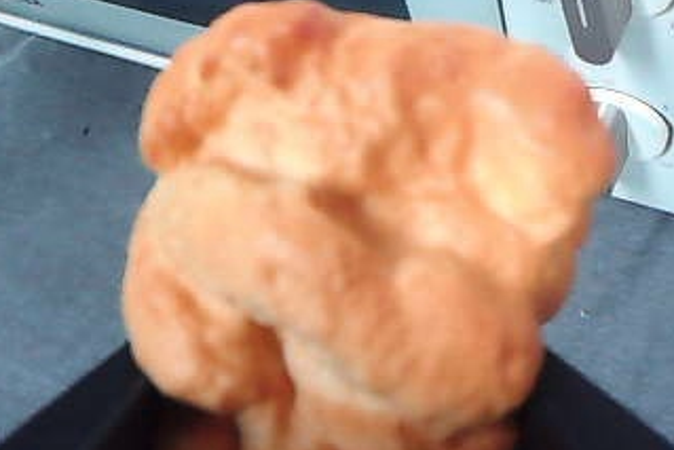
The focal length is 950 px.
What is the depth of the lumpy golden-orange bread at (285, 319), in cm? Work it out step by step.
Real size ≈ 4.2 cm
Endpoints: (124, 301), (540, 348)
Size in pixels = √((540 − 124)² + (348 − 301)²) = 419 px
Depth = focal length × real size ÷ size in pixels = 950 × 4.2 ÷ 419 = 9.5 cm
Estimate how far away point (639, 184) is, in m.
0.332
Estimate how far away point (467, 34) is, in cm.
10.3
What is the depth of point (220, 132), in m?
0.097
